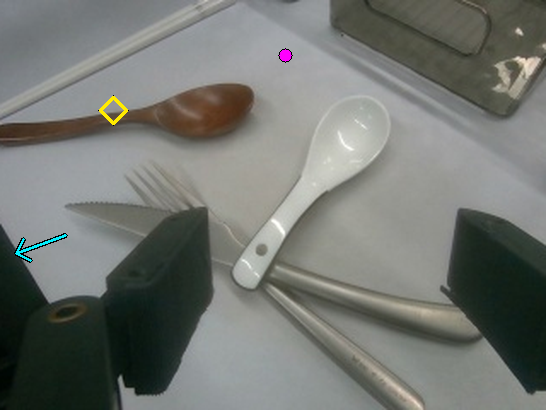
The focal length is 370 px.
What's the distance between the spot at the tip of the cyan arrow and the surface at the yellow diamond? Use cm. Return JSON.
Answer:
{"estimate_cm": 11.4}
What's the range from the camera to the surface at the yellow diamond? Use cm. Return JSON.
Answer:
{"estimate_cm": 27.1}
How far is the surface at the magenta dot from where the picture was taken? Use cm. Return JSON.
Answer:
{"estimate_cm": 27.7}
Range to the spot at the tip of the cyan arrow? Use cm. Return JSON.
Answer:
{"estimate_cm": 24.8}
